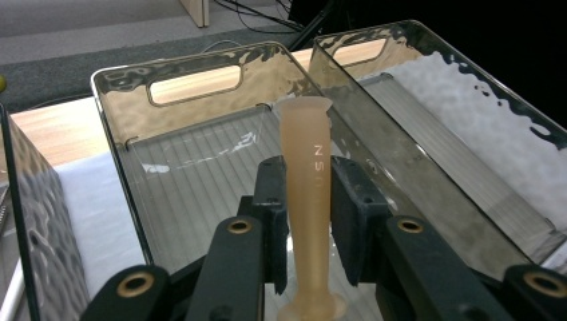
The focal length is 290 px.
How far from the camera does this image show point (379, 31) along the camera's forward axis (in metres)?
0.327

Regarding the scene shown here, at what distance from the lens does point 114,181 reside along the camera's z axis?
0.239 meters

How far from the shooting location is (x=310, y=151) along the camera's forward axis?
8.8 centimetres

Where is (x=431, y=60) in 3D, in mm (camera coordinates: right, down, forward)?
(175, -118, 341)

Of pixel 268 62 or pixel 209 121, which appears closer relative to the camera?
pixel 268 62

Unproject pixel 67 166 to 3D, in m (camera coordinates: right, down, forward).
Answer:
(-0.180, 0.005, 0.239)

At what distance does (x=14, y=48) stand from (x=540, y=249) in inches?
69.51

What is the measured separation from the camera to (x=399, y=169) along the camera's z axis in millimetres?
236

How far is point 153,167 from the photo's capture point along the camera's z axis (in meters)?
0.251

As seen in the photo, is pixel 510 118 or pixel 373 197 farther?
pixel 510 118

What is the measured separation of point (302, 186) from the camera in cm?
8.7

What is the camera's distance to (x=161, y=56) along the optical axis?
4.418ft

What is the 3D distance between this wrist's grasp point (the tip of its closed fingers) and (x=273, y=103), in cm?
21.2

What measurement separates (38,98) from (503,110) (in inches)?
56.18

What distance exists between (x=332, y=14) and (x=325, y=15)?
0.037 metres

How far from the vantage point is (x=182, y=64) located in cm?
23.4

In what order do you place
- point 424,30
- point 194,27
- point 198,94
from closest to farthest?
1. point 198,94
2. point 424,30
3. point 194,27

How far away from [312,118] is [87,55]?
154.6cm

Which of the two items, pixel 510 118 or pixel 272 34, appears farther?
pixel 272 34

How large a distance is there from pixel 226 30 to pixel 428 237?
1683 mm

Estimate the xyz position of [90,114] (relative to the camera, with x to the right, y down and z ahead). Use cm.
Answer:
(-19.5, -4.7, 29.0)

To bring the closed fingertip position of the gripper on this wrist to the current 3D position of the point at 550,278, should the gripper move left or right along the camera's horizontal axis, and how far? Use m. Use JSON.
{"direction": "right", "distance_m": 0.043}

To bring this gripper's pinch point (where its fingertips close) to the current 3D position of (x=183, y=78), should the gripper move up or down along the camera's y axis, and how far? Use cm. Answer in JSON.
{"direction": "up", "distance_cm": 7.9}

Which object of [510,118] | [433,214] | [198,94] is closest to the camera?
[433,214]

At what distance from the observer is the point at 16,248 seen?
0.196m

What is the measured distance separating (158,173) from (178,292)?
20.5cm

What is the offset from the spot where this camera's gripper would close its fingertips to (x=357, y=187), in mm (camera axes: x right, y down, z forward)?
(11, 0, -33)
